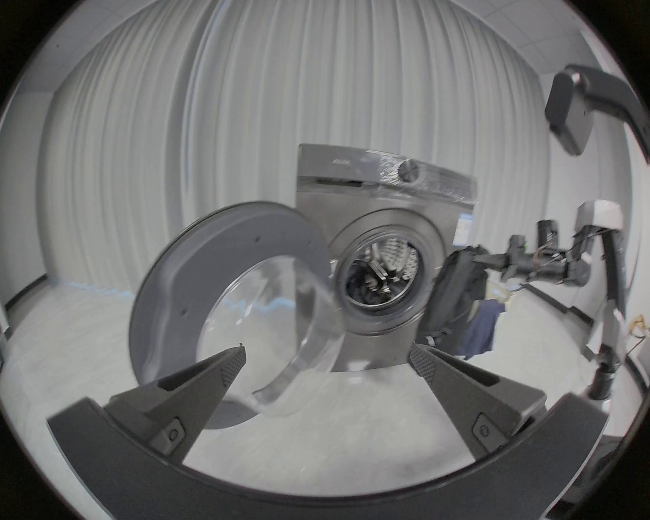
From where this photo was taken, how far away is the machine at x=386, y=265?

about 865 millimetres

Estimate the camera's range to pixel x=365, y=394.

about 592 millimetres

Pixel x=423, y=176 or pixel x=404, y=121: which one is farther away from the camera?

pixel x=404, y=121

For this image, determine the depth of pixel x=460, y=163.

about 915 millimetres

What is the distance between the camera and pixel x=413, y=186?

about 426 millimetres

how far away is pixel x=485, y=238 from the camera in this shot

about 1147 millimetres

